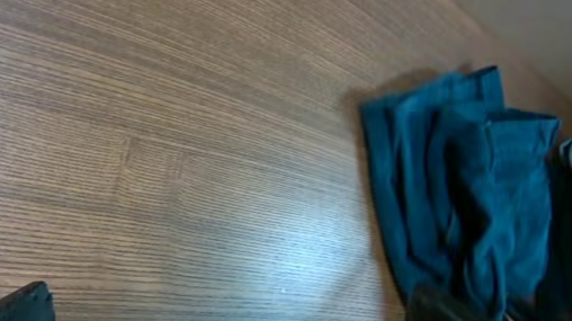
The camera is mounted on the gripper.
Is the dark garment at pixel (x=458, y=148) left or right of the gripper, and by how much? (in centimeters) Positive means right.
23.3
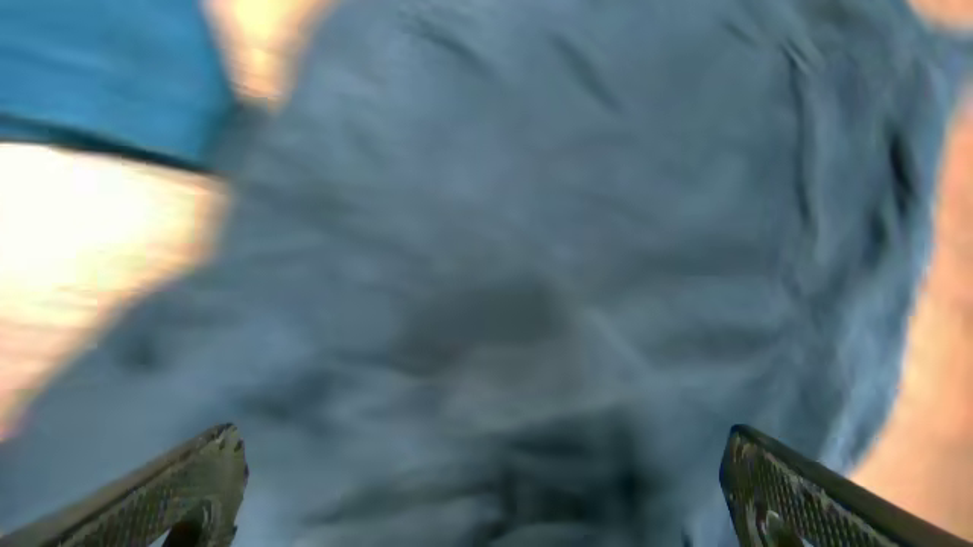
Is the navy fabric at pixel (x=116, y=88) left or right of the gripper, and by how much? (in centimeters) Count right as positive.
-12.3
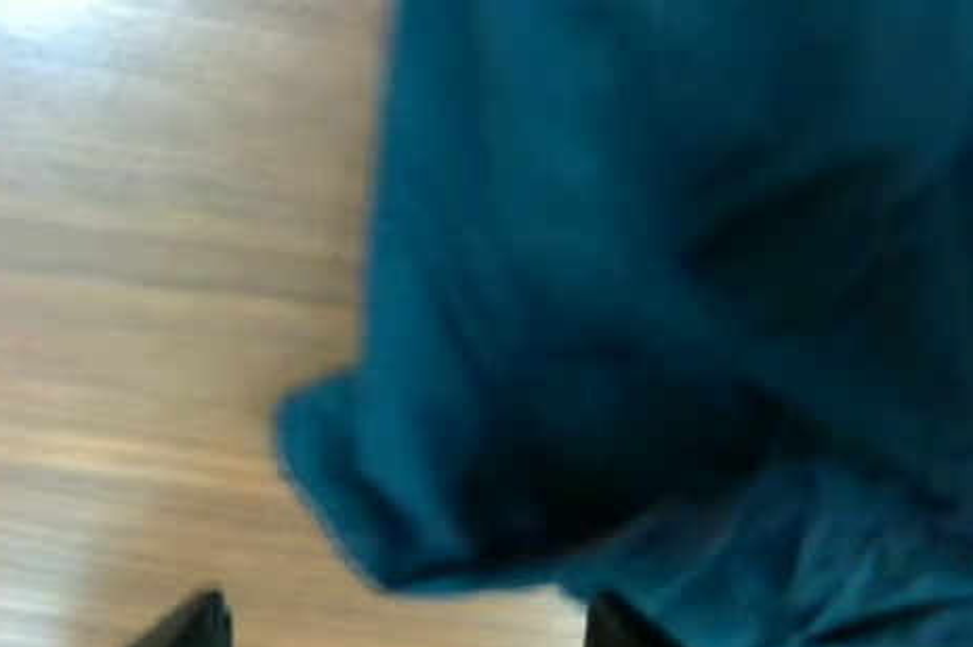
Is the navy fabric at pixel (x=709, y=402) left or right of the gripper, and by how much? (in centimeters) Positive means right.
7.8
